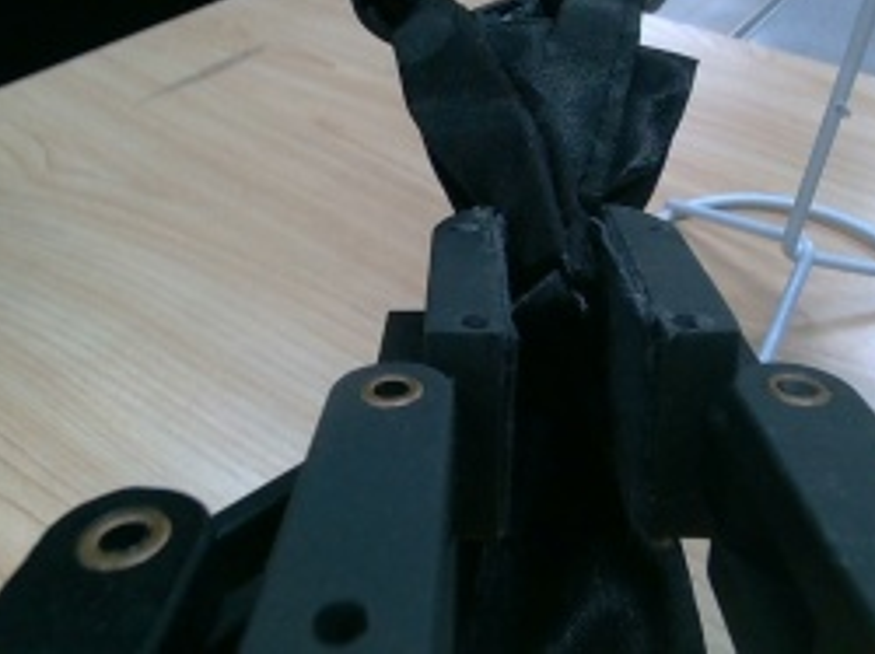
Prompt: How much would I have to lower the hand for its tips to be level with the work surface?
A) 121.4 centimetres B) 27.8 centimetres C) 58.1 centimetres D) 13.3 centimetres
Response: D) 13.3 centimetres

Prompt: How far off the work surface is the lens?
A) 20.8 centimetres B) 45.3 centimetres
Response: A) 20.8 centimetres

